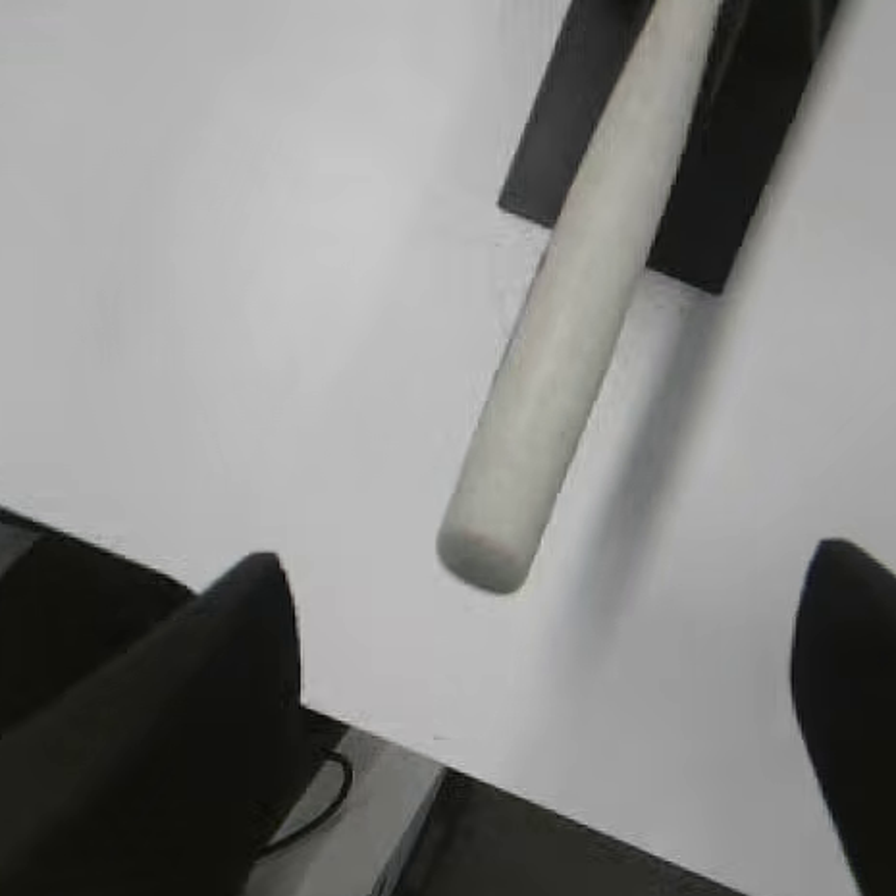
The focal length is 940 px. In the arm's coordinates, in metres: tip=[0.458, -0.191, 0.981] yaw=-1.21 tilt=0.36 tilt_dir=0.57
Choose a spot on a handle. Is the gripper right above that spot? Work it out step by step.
Handle: at (567, 368)
Where the gripper would land: (584, 458)
Offset right in the image ≈ 0.000 m
Offset up in the image ≈ 0.032 m
Image right, in the arm's axes = (cos(yaw), sin(yaw)) = (cos(-1.21), sin(-1.21)) = (0.353, -0.936)
Image up, in the arm's axes = (-sin(yaw), cos(yaw)) = (0.936, 0.353)
Move = offset right × image right + offset up × image up = 0.000 × (0.353, -0.936) + 0.032 × (0.936, 0.353) = (0.030, 0.011) m
Target = tip + move = (0.458, -0.191) + (0.030, 0.011) = (0.488, -0.180) m
Length of the move = √(0.030² + 0.011²) = 0.032 m
Lined up (within 0.02 m)? 0.032 ≥ 0.02, so no
